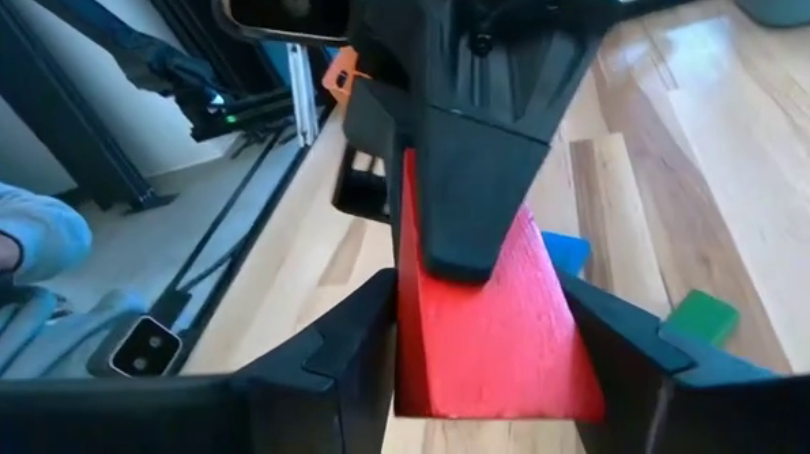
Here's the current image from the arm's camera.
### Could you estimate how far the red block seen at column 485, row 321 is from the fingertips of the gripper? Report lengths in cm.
2.8

